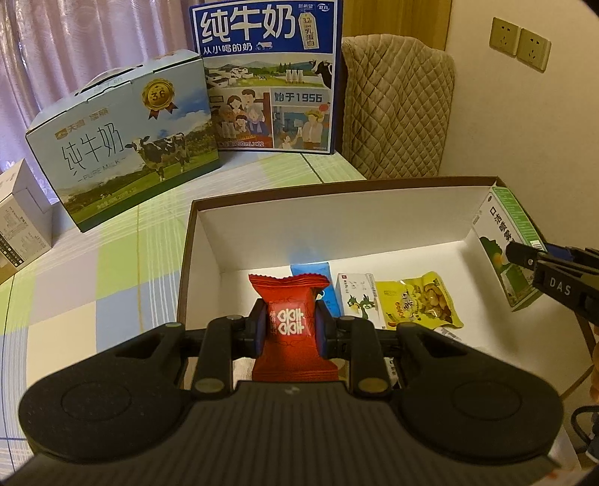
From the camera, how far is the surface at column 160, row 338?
approx. 8.3 centimeters

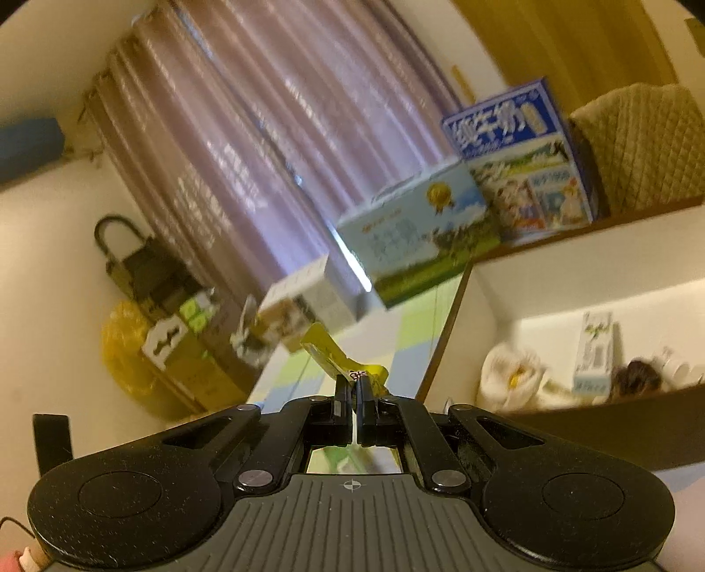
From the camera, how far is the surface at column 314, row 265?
approx. 74.5 centimeters

